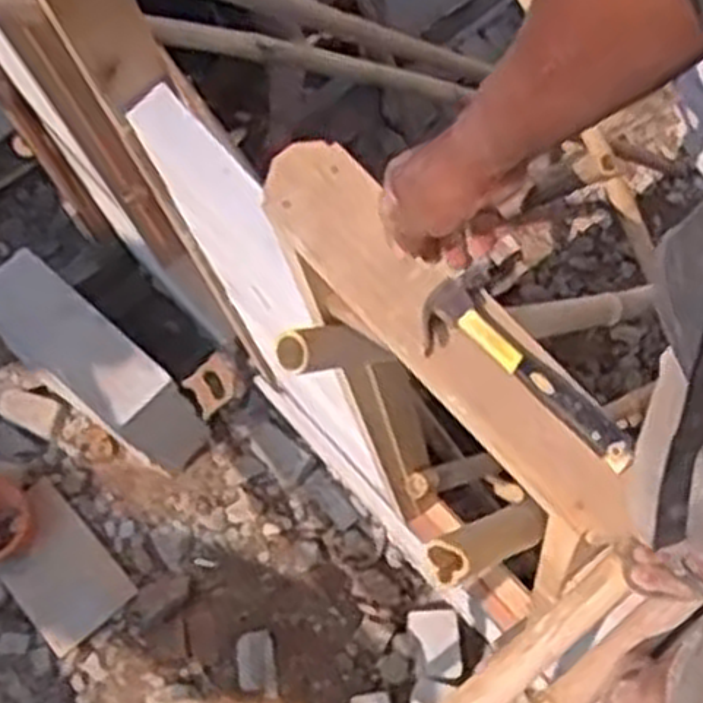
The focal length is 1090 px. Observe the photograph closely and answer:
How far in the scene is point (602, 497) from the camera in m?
1.035

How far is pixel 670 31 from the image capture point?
50.2 cm

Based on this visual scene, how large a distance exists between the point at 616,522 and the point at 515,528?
10.22 inches

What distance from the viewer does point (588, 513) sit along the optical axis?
1037 mm

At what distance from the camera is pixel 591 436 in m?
1.046

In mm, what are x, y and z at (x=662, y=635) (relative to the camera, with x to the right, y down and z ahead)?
(382, 348, 1281)

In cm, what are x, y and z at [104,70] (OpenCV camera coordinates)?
(-35.0, -39.9, 169.8)

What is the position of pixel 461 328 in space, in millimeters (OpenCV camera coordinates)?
(112, -23, 1111)

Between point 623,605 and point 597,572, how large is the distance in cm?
5.4

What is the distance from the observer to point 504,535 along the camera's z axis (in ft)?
4.156

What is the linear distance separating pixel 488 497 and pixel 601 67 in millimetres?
2388

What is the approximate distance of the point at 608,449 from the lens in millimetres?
1039

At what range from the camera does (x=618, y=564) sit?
4.292ft

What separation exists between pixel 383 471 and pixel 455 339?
1.215 m

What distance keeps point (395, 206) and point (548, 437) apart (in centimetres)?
38.4

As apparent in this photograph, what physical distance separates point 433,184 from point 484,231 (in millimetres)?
99

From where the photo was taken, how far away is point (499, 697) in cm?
127.6

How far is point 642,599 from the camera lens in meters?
1.308
